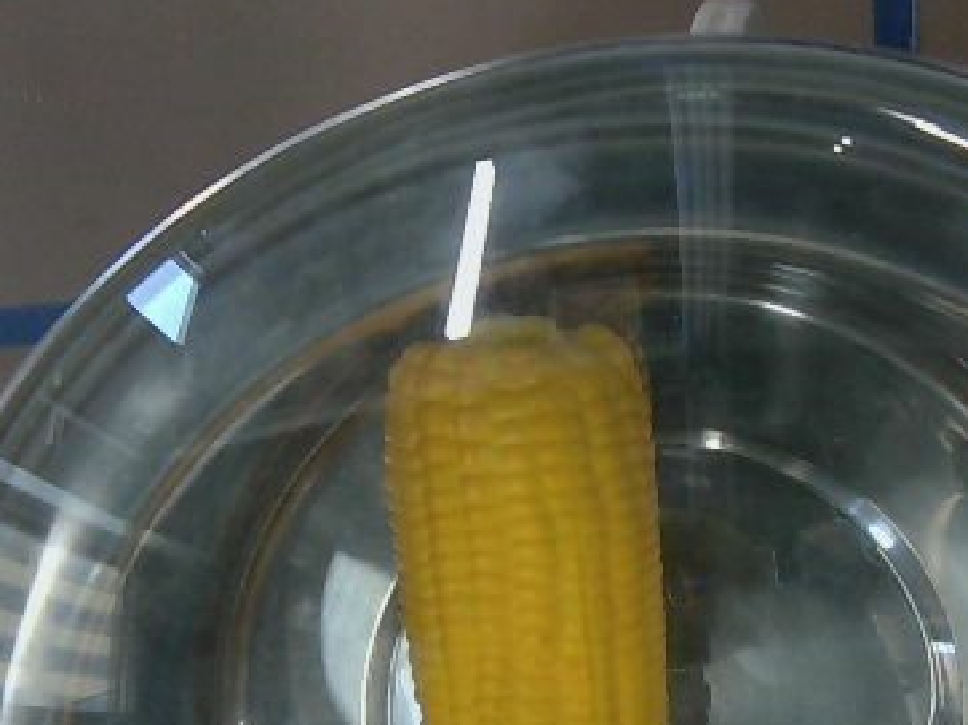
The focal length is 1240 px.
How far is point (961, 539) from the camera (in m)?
0.260
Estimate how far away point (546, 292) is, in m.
0.203
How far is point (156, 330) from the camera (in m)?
0.176
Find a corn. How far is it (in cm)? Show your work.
Position in the image: (528, 584)
Opposite edges: (403, 616), (664, 593)
Size in the image = sqrt((664 - 403)^2 + (616 - 593)^2) = 262 px
Real size: about 4.9 cm
Depth = focal length * real size / size in the image = 1240 * 4.9 / 262 = 23.2 cm
